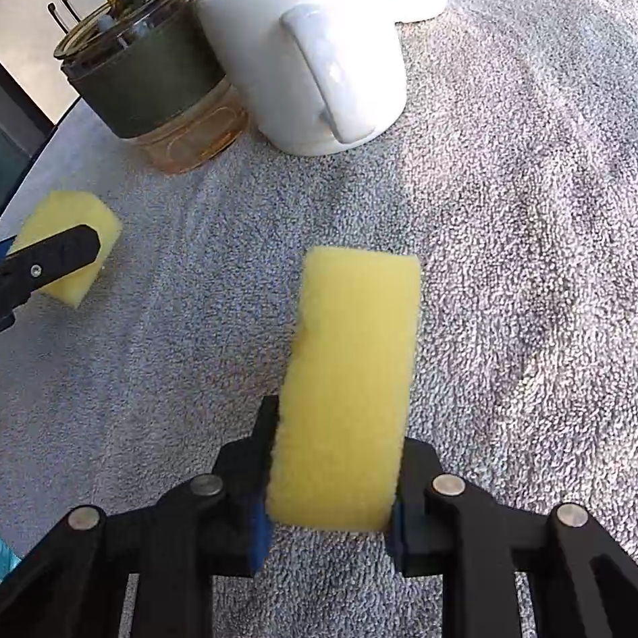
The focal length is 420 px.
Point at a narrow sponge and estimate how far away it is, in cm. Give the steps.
Location: (343, 395)
Endpoints: (283, 382), (409, 398)
Size in the image = √((409 - 283)² + (398 - 382)²) = 127 px
True size ≈ 2.5 cm
Depth = focal length · true size / size in the image = 420 · 2.5 / 127 = 8.3 cm
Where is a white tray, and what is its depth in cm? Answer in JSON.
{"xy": [415, 6], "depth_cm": 22.6}
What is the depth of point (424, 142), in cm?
17.9
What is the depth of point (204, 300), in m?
0.182
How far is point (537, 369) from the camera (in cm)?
12.1
